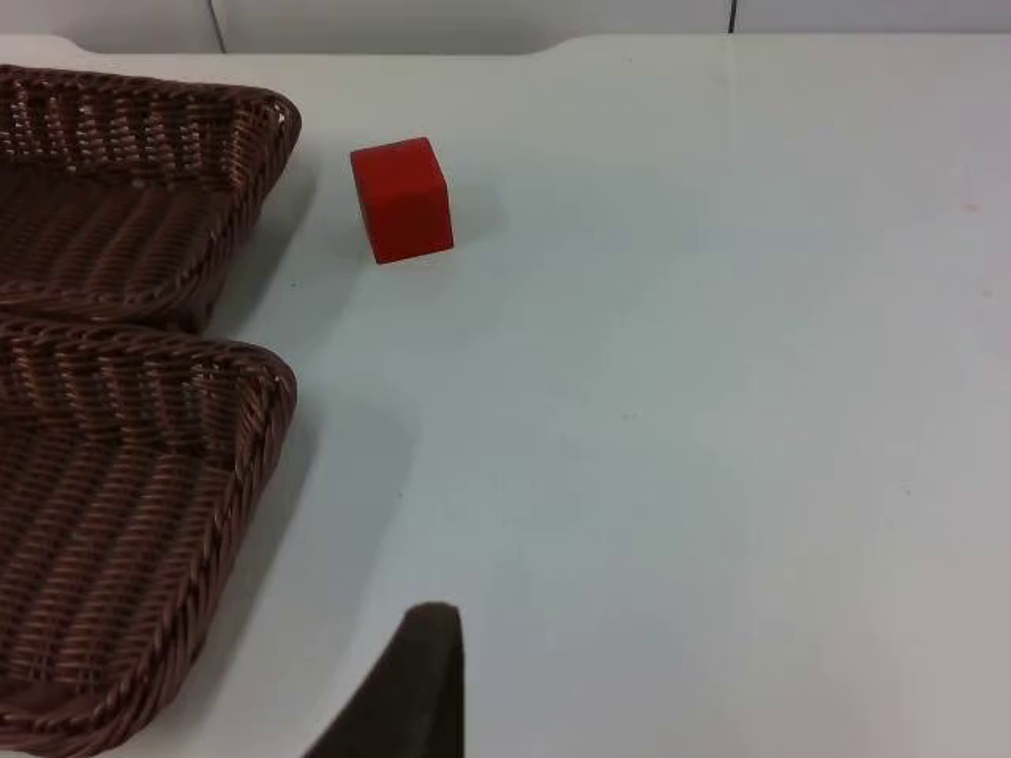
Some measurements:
<question>Can you tell whether the red cube is broader than 9.4 cm? Format: JSON</question>
<answer>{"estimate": false}</answer>
<question>From where this photo was taken, how far away is the red cube, in centimetres? Format: JSON</question>
<answer>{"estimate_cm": 56}</answer>
